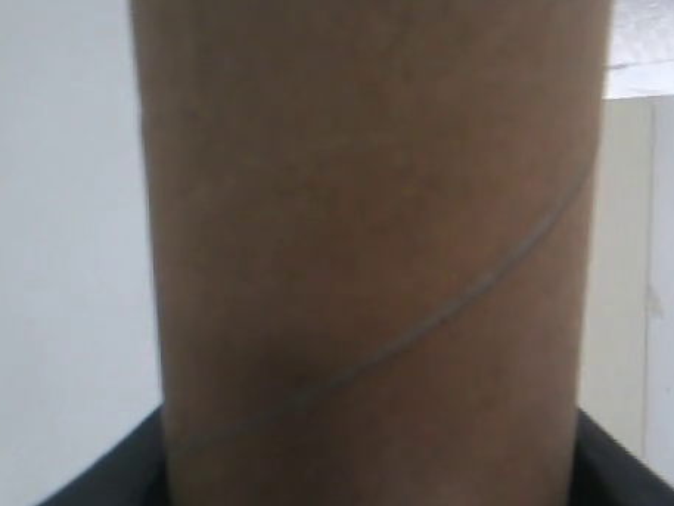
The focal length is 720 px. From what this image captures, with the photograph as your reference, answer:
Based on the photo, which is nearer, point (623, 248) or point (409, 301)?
point (409, 301)

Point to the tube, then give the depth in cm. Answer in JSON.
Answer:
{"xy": [370, 254], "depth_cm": 6.6}

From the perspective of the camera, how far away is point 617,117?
0.449 m

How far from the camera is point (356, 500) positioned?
0.239 ft

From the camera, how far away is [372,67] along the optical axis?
62 millimetres

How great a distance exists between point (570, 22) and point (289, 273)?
3.5cm

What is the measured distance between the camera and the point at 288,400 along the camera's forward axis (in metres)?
0.071

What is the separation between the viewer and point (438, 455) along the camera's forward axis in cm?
7.3

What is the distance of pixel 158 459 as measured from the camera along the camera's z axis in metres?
0.090

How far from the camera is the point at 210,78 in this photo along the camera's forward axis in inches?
2.56

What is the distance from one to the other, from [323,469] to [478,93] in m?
0.039

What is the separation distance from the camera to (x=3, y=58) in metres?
0.253

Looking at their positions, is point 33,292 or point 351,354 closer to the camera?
point 351,354

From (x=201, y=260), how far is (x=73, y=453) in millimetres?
236

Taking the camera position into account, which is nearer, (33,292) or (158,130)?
(158,130)

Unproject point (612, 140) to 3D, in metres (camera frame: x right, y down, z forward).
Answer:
(0.173, -0.070, 0.448)

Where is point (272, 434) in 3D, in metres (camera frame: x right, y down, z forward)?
(-0.006, 0.018, 0.073)

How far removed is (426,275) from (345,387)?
0.013 m
